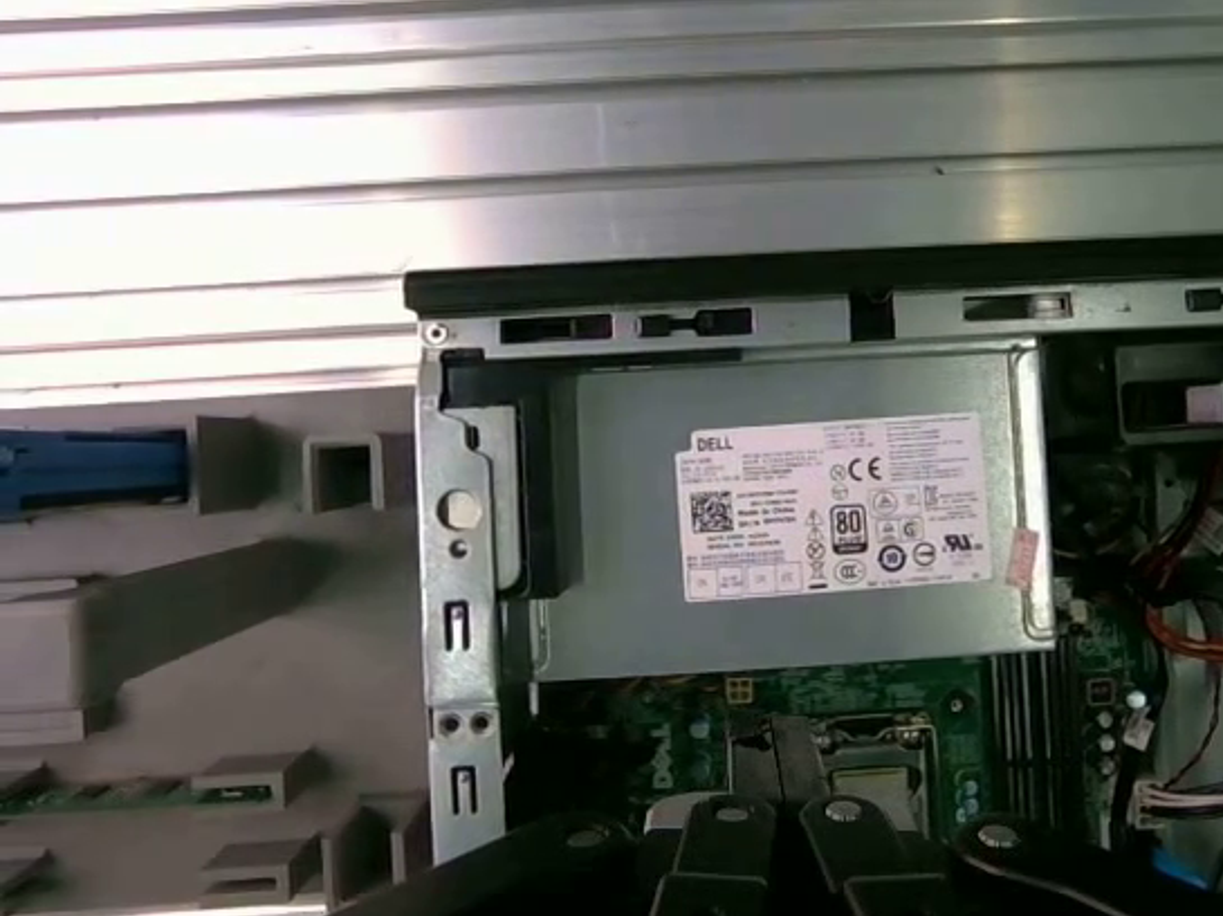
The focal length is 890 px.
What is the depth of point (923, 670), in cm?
36.0
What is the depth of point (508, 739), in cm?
21.0
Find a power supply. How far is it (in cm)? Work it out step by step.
Location: (786, 515)
Edges: (575, 522), (1045, 494)
Apparent size = √((1045 − 575)² + (522 − 494)²) = 471 px
Actual size ≈ 11.8 cm
Distance from the camera = focal length × actual size ÷ apparent size = 890 × 11.8 ÷ 471 = 22.3 cm
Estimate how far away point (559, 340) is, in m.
0.21
